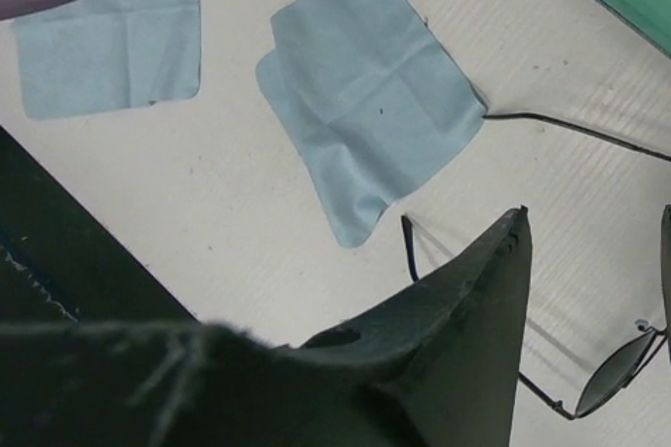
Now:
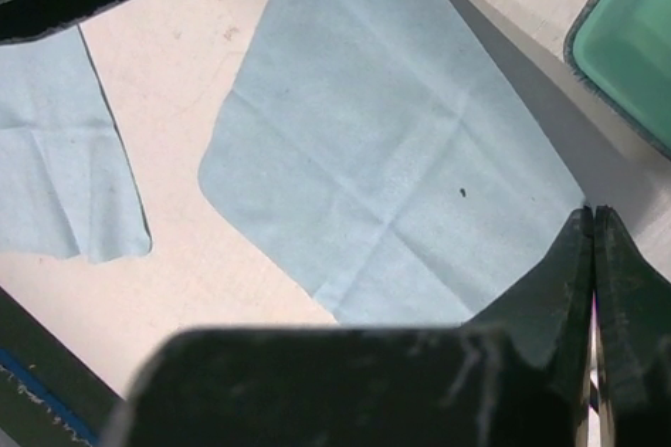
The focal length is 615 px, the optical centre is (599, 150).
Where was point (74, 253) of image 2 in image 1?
[123, 104]
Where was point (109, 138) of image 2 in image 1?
[192, 12]
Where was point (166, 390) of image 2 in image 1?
on the gripper
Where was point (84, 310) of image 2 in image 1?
[112, 159]
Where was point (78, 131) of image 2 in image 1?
[167, 10]
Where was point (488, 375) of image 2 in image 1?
on the gripper
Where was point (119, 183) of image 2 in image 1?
[187, 44]
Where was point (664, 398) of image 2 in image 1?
on the gripper
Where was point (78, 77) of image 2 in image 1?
out of view
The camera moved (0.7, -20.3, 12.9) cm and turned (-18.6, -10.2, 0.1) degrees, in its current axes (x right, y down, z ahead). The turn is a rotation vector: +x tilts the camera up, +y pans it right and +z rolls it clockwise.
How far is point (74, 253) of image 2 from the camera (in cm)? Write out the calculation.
In image 1: (123, 104)
Lens distortion: too large to triangulate
Estimated depth: about 27.4 cm
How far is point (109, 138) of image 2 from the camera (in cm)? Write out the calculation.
In image 1: (192, 12)
Lens distortion: too large to triangulate
Estimated depth: about 23.9 cm
